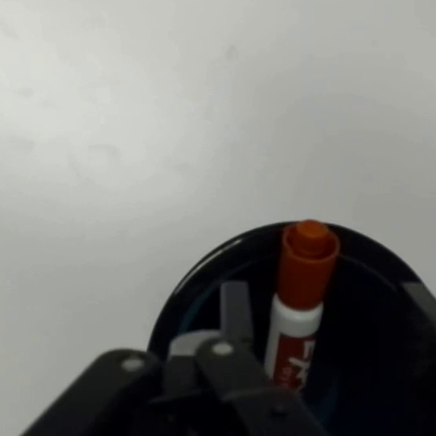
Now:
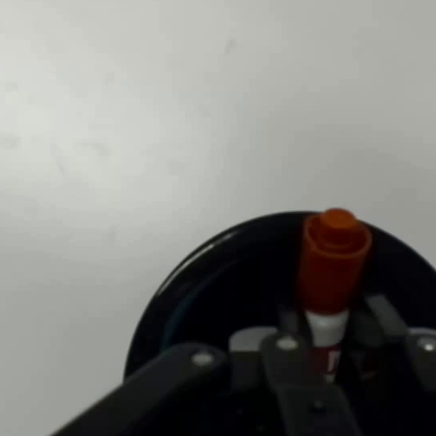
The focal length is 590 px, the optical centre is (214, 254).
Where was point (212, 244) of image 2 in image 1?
[221, 250]
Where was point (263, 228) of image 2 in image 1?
[265, 235]
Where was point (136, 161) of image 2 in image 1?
[144, 162]
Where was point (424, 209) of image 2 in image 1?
[413, 205]
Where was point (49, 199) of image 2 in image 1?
[64, 199]
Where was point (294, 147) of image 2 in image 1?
[292, 147]
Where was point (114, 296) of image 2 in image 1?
[126, 289]
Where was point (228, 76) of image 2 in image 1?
[230, 80]
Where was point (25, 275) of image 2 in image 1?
[43, 270]
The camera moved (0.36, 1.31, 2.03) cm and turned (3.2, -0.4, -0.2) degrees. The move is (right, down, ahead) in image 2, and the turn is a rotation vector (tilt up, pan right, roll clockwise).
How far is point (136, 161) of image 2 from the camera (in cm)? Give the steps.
In image 1: (144, 162)
Lens distortion: small
With the camera's turn undone = (144, 162) rotated by (-3.2, 0.4, 0.2) degrees = (149, 195)
Disparity in y = 195 - 161 = 34 px
Pixels from centre = 195 - 254 = -59 px
Depth = (focal length * move down - pixels from centre * move ahead) / disparity = (590 * 1.31 - (-59) * 2.03) / 34 = (772.9 - (-119.77)) / 34 = 892.67 / 34 = 26.3 cm
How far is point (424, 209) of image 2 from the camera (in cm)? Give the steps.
In image 1: (413, 205)
Lens distortion: small
With the camera's turn undone = (413, 205) rotated by (-3.2, 0.4, 0.2) degrees = (417, 239)
Disparity in y = 239 - 209 = 30 px
Pixels from centre = 239 - 254 = -15 px
Depth = (focal length * move down - pixels from centre * move ahead) / disparity = (590 * 1.31 - (-15) * 2.03) / 30 = (772.9 - (-30.45)) / 30 = 803.35 / 30 = 26.8 cm
